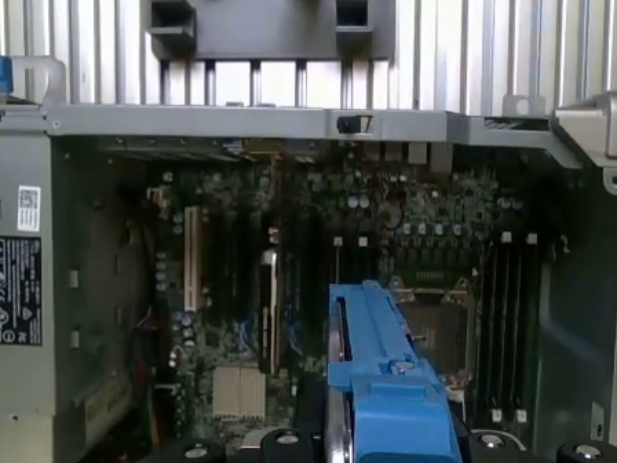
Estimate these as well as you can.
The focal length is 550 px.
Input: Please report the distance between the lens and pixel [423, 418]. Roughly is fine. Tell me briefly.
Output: It's 103 mm away.
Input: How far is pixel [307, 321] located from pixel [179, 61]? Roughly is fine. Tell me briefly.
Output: Just about 246 mm.
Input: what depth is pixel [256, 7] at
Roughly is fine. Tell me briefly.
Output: About 457 mm.
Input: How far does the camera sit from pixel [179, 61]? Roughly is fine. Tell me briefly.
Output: Looks like 468 mm.
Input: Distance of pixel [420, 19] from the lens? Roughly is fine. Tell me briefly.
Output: I'd say 454 mm.
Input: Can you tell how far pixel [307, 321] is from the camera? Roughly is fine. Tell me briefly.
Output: Its depth is about 459 mm.
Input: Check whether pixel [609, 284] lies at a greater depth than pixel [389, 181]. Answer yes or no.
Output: No.
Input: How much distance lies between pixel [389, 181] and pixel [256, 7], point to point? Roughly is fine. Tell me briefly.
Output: Straight line: 182 mm.
